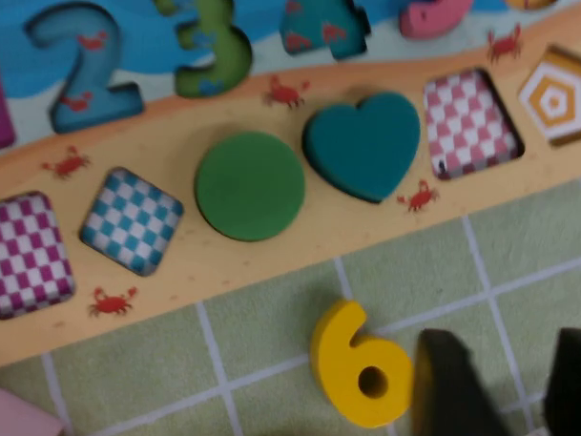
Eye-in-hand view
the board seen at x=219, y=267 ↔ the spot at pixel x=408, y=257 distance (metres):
0.068
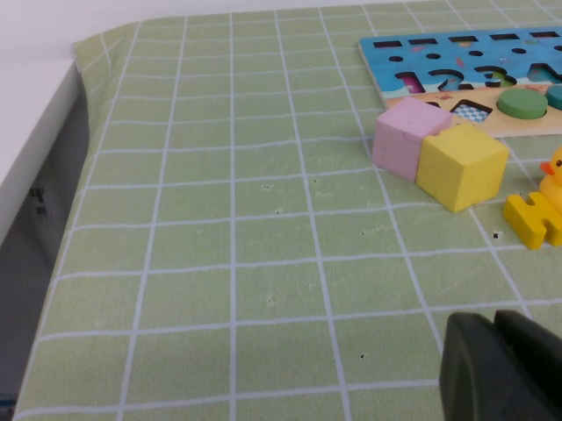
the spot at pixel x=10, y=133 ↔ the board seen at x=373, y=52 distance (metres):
0.338
